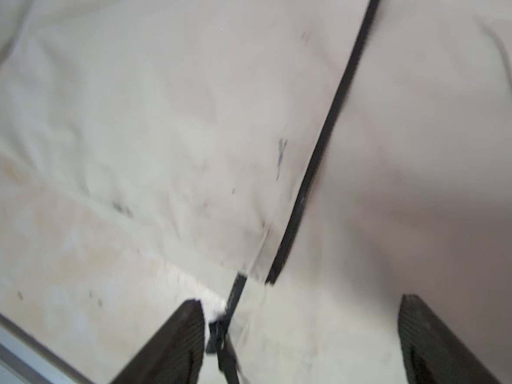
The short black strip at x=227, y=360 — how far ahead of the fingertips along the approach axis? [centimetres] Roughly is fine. 5 centimetres
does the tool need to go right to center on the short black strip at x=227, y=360 no
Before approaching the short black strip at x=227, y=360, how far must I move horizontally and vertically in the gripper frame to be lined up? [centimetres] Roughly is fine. 5 centimetres left, 11 centimetres down
